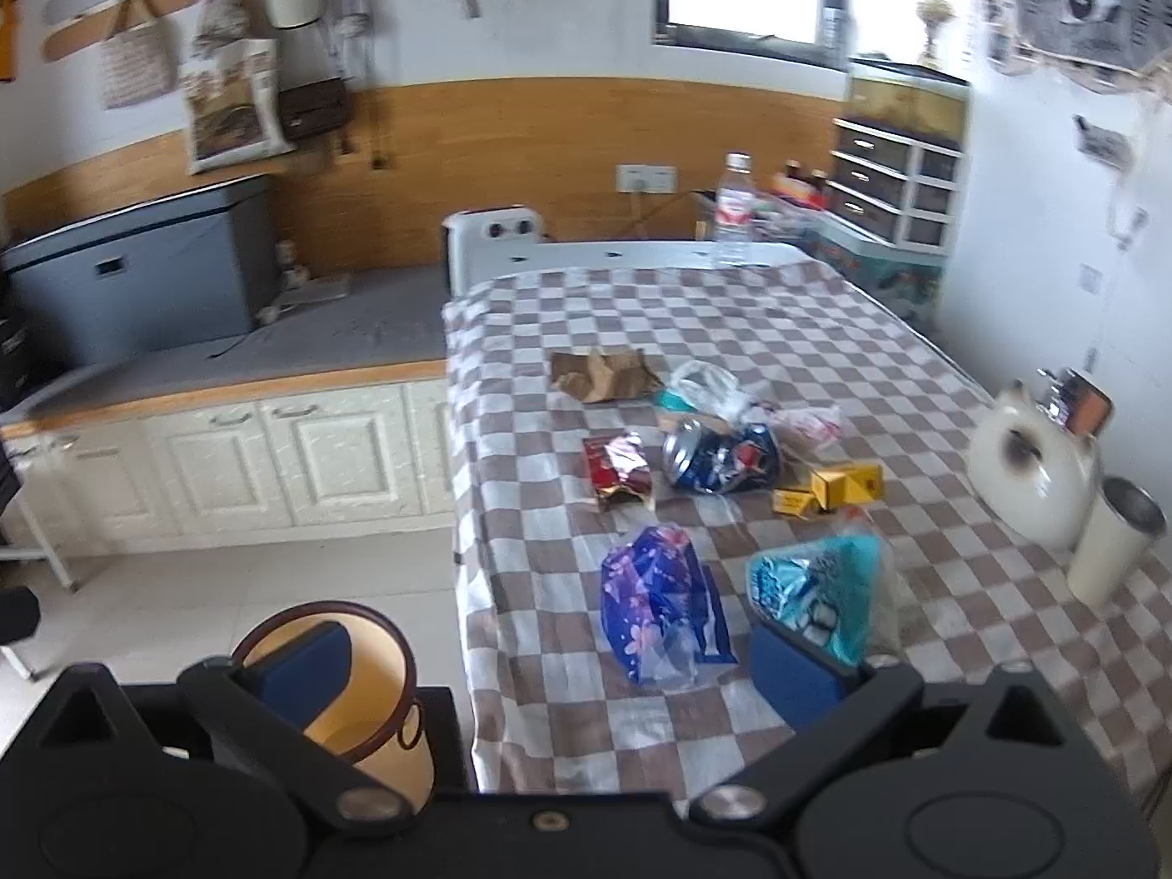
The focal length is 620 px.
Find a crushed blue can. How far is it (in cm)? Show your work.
Location: (701, 461)
Endpoints: (664, 452), (781, 461)
Span in the image = √((781 − 664)² + (461 − 452)²) = 117 px
Actual span ≈ 10.5 cm
Depth = focal length × actual span ÷ span in the image = 620 × 10.5 ÷ 117 = 55.6 cm
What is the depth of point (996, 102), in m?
0.995
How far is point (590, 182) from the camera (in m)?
1.640
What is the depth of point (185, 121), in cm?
130.8
